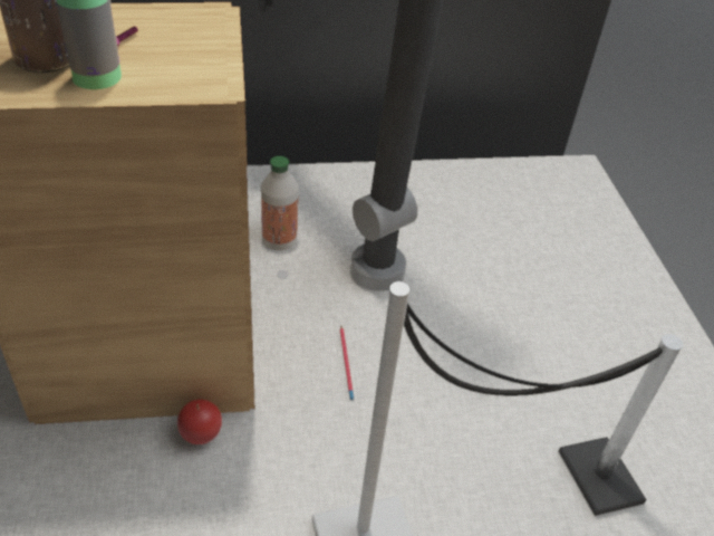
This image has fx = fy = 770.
the surface at x=620, y=471 distance to camera: 1.059m
dist the surface at x=96, y=499 to the pen seen at x=346, y=363: 0.404m
the bottle seen at x=279, y=207 depth (from camera): 1.287m
farther-by the pen seen at x=346, y=363 vs the surface at x=98, y=131: 0.419m
distance the surface at x=157, y=389 to the bottle seen at x=279, y=207: 0.392m
3D distance between the surface at x=30, y=94 and the surface at x=630, y=227: 1.112m
depth of the surface at x=281, y=191: 1.272m
